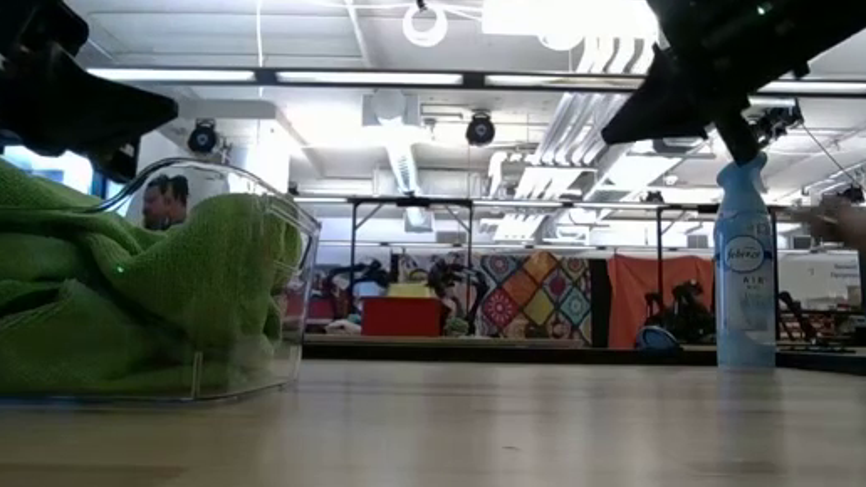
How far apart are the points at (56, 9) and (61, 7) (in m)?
0.004
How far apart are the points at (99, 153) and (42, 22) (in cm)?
9.3
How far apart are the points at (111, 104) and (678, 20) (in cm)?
37.6
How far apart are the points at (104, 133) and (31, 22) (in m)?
0.085
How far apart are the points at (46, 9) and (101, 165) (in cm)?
11.0
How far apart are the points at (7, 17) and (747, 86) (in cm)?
51.4
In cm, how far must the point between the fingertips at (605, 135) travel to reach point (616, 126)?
1.6
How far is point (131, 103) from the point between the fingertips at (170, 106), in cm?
2.3
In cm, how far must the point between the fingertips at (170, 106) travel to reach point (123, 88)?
3.0
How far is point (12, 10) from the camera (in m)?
0.363
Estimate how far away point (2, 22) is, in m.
0.362
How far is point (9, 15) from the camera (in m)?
0.363
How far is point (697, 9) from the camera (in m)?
0.353
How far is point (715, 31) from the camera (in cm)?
39.9
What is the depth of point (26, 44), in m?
0.374
